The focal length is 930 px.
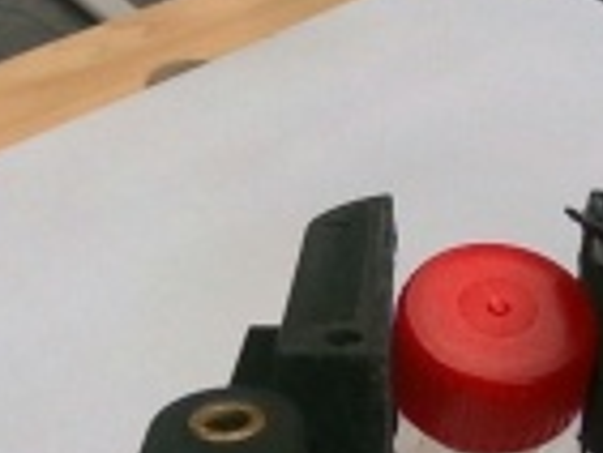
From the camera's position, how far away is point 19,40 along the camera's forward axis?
1.669 meters

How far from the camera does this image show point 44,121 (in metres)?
0.517

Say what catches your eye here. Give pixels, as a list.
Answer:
- clear graduated tube (493, 352)

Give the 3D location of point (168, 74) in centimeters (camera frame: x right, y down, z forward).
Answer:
(-7.5, -8.8, 55.5)

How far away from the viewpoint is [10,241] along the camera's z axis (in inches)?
16.51

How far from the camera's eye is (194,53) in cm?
57.3

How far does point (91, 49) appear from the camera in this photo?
571 millimetres

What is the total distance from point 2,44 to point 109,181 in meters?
1.311

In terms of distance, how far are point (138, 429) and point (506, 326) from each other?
278mm

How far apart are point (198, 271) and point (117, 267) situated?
0.034 metres

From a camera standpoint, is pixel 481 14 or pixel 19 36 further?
pixel 19 36

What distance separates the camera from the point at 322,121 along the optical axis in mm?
493

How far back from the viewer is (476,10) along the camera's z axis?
0.586 m

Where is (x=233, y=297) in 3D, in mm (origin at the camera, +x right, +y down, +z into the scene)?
(-28, 30, 398)

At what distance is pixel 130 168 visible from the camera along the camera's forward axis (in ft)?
1.503

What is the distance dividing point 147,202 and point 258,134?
74 millimetres

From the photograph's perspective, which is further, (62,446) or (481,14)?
(481,14)

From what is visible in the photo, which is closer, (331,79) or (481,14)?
(331,79)
